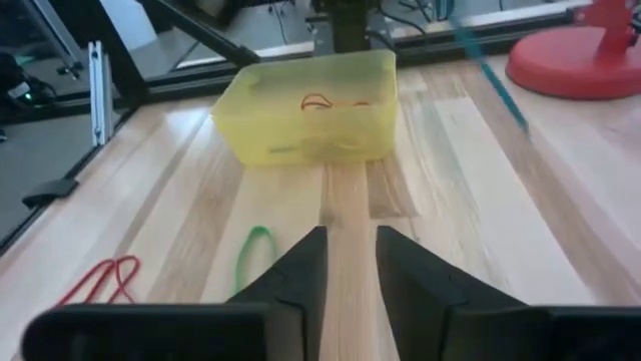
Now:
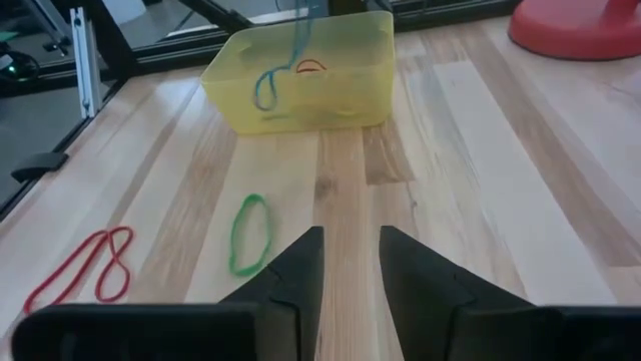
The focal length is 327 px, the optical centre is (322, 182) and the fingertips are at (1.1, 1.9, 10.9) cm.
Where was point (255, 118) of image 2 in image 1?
[262, 151]
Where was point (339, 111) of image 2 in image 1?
[343, 146]
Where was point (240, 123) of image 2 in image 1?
[247, 155]
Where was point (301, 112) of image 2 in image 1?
[307, 146]
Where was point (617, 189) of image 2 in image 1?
[616, 229]
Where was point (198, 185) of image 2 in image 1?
[205, 216]
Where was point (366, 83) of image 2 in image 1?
[369, 120]
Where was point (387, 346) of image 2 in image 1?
out of view
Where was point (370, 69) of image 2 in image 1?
[373, 107]
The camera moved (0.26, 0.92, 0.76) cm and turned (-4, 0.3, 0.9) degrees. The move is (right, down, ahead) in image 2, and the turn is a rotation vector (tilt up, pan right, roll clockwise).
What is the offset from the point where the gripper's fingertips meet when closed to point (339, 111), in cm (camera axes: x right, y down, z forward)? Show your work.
Match in image 1: (343, 146)
Lens distortion: small
Corrected for the turn = (343, 146) rotated by (4, -0.3, -0.9) degrees = (341, 122)
Shift in y = 122 − 111 = 11 px
Pixels from centre = 122 − 182 = -60 px
Depth = (focal length × move down − pixels from centre × move ahead) / shift = (327 × 0.92 − (-60) × 0.76) / 11 = (300.84 − (-45.6)) / 11 = 346.44 / 11 = 31.5 cm
Right of the camera = (x − centre x) × depth / focal length = (339 − 322) × 31.5 / 327 = 1.6 cm
Down from the camera = (y − centre y) × depth / focal length = (111 − 182) × 31.5 / 327 = -6.8 cm
Offset = (right, down, depth) − fingertips = (1.6, -6.8, 31.5) − (1.1, 1.9, 10.9) = (0.5, -8.7, 20.6) cm
Between the fingers? no
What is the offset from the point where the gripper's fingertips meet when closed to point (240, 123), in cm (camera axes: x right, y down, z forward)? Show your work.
Match in image 1: (247, 155)
Lens distortion: small
Corrected for the turn = (247, 155) rotated by (4, -0.3, -0.9) degrees = (244, 133)
Shift in y = 133 − 123 = 10 px
Pixels from centre = 133 − 182 = -49 px
Depth = (focal length × move down − pixels from centre × move ahead) / shift = (327 × 0.92 − (-49) × 0.76) / 10 = (300.84 − (-37.24)) / 10 = 338.08 / 10 = 33.8 cm
Right of the camera = (x − centre x) × depth / focal length = (240 − 322) × 33.8 / 327 = -8.5 cm
Down from the camera = (y − centre y) × depth / focal length = (123 − 182) × 33.8 / 327 = -6.1 cm
Offset = (right, down, depth) − fingertips = (-8.5, -6.1, 33.8) − (1.1, 1.9, 10.9) = (-9.6, -8.0, 22.9) cm
Between the fingers? no
